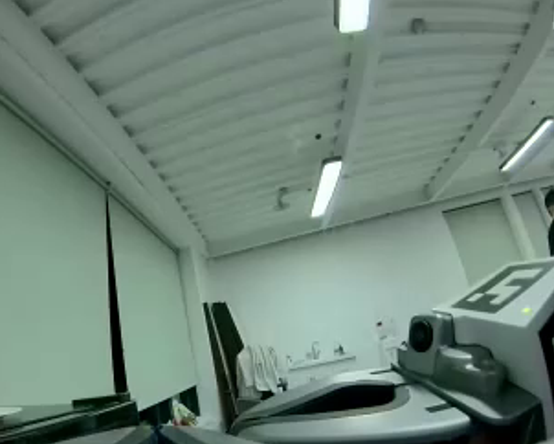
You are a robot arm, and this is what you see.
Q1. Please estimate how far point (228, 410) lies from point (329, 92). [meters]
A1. around 3.75 m

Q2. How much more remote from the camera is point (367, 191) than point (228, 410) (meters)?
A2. around 1.57 m

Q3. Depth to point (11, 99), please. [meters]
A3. around 1.07 m

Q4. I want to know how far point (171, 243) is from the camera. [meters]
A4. around 3.52 m

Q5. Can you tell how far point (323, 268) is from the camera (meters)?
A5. around 4.75 m

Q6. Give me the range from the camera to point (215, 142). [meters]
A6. around 2.67 m

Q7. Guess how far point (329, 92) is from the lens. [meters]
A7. around 2.60 m

